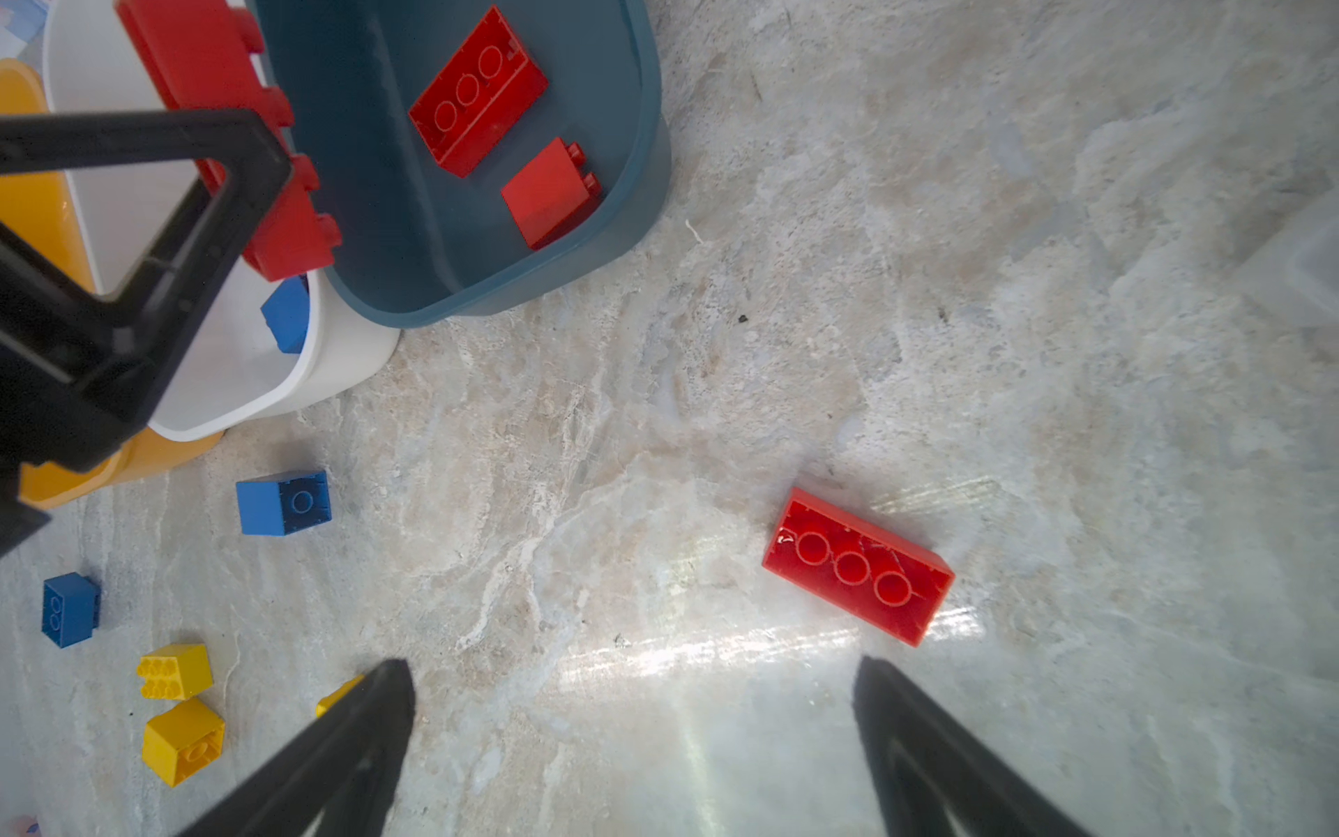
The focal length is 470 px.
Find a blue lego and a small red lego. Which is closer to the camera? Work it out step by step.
Blue lego: at (281, 501), depth ≈ 28.5 cm
Small red lego: at (551, 199), depth ≈ 22.0 cm
Compare the depths: 22.0 < 28.5
Closer: small red lego
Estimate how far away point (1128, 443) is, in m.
0.17
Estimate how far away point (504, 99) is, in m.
0.22
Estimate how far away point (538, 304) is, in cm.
24.8
